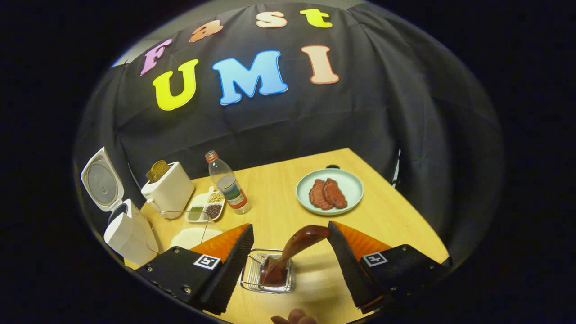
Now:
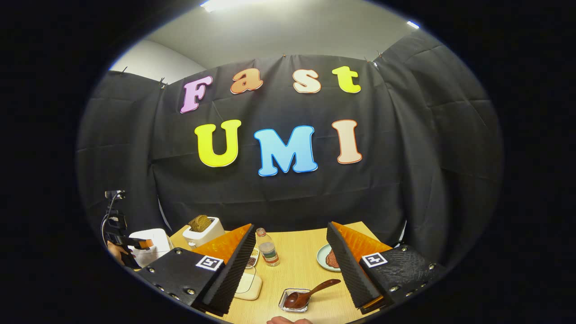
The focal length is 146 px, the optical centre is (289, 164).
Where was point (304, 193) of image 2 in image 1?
[275, 119]
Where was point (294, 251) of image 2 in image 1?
[268, 189]
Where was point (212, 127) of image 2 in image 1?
[169, 73]
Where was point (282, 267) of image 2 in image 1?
[254, 215]
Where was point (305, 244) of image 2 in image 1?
[282, 178]
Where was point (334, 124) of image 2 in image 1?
[303, 49]
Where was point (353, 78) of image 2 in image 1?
[324, 17]
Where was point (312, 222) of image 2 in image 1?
[288, 151]
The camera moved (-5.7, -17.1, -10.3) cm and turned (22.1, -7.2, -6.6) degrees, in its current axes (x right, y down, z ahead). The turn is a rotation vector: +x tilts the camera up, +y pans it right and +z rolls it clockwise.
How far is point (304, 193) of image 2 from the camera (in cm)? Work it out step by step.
In image 1: (275, 119)
Lens distortion: too large to triangulate
Depth ≈ 85.7 cm
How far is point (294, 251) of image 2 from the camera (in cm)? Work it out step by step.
In image 1: (268, 189)
Lens distortion: too large to triangulate
Depth ≈ 54.8 cm
